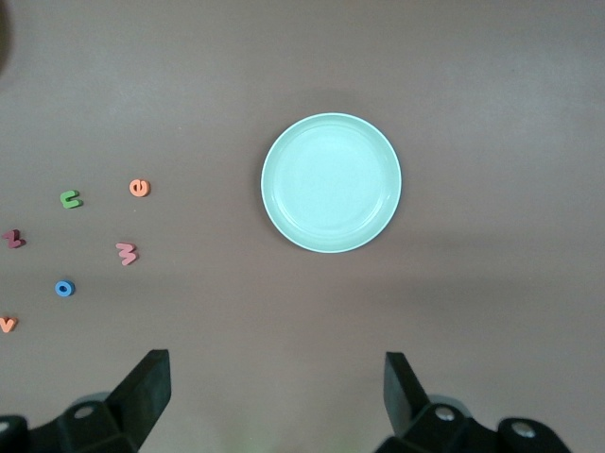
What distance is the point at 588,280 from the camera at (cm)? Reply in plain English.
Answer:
From the viewpoint of this photo, the point at 588,280 is 57.8 centimeters away.
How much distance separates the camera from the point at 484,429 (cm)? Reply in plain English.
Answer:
In this image, the depth of the point at 484,429 is roughly 10.5 centimeters.
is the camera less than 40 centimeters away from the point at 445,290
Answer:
No
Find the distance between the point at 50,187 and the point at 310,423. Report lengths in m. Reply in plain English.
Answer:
The real-world distance between the point at 50,187 and the point at 310,423 is approximately 0.561 meters.
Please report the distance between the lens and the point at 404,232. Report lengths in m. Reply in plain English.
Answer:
The point at 404,232 lies at roughly 0.558 meters from the camera.
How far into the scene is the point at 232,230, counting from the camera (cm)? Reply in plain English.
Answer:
Measured from the camera, the point at 232,230 is 55.4 centimeters away.
